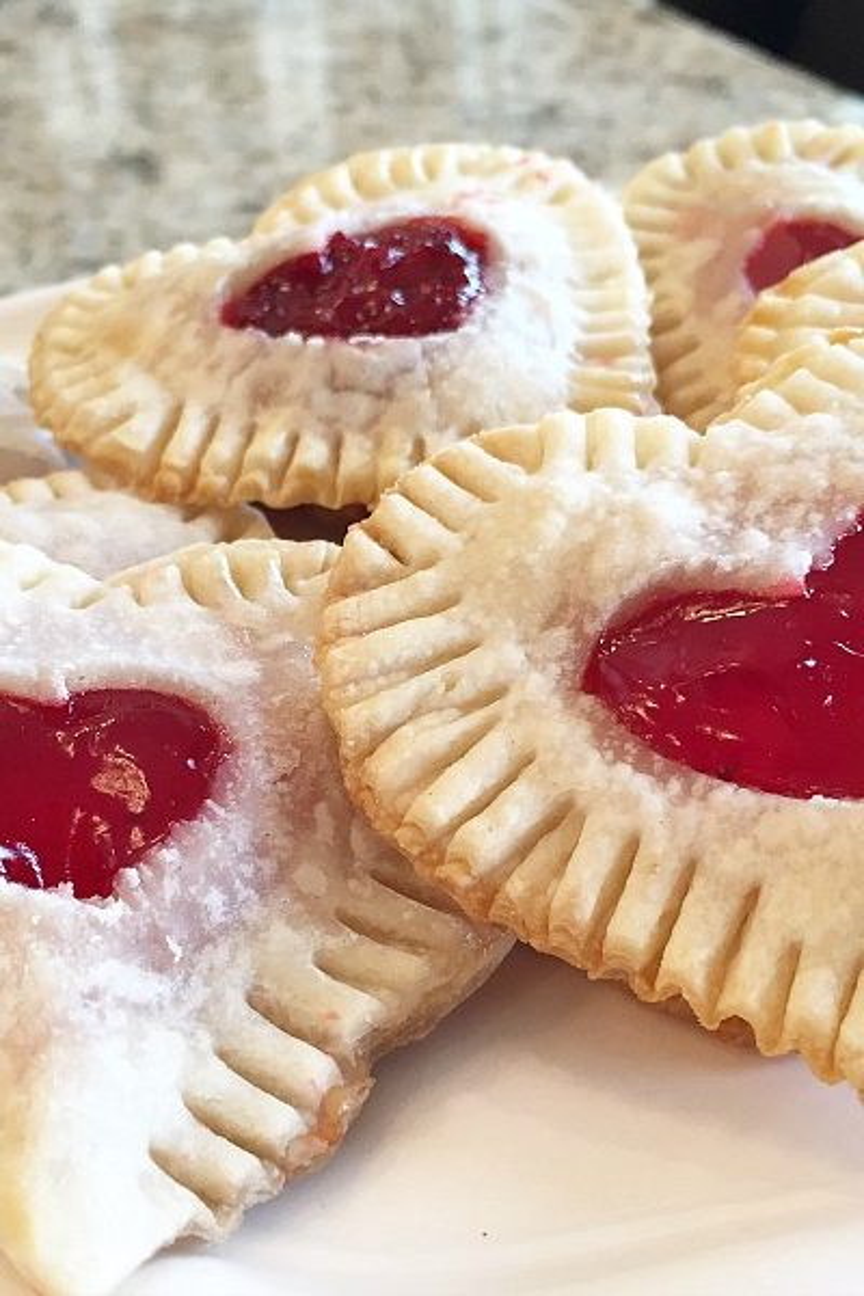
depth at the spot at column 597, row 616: 28.7 cm
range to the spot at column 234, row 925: 28.3 cm
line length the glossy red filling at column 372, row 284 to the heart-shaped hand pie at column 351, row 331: 0.8 cm
